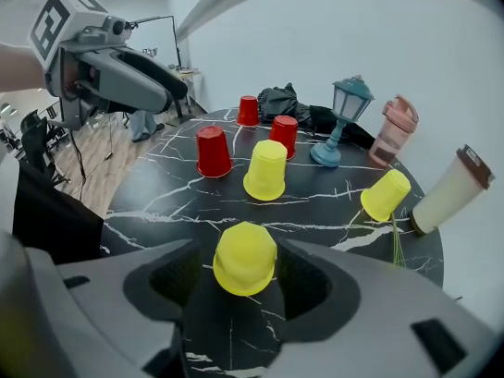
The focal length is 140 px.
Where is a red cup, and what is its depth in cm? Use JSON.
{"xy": [212, 152], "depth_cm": 23.4}
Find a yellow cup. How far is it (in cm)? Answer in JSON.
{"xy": [244, 258], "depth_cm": 10.3}
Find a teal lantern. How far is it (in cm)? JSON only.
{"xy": [346, 118], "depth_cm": 20.9}
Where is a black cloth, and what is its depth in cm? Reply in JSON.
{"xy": [284, 100], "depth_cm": 40.8}
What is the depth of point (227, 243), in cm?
11.0
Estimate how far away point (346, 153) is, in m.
0.317
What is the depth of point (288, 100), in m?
0.405
